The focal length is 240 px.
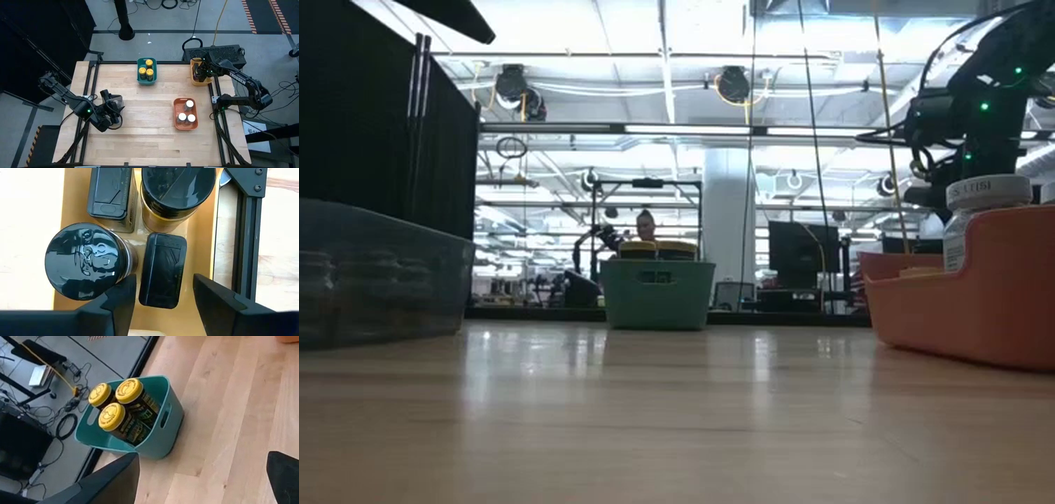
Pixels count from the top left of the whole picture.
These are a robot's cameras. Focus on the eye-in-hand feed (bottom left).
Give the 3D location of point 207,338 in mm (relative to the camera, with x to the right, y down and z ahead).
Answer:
(134, -190, 535)

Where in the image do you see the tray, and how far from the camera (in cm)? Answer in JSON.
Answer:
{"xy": [161, 432], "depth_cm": 38.7}

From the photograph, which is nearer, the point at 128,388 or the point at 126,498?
the point at 126,498

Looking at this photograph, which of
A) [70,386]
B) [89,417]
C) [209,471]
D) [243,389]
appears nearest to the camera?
[209,471]

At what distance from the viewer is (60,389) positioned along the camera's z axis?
3.07 m

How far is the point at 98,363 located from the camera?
2853 mm

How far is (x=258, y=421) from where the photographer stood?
0.35 metres

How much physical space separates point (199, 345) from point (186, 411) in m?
0.18

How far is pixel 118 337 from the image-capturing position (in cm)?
291.1

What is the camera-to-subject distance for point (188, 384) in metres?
0.49

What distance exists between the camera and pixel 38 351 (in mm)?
3154

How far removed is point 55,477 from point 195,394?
78.41 inches

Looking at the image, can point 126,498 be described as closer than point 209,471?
Yes

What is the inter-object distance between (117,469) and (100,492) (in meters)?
0.02

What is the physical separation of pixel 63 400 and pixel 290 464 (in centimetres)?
297.9

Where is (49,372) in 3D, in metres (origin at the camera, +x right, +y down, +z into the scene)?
(-1.268, -0.610, 3.193)

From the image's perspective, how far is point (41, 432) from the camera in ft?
8.11

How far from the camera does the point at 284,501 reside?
8.5 centimetres
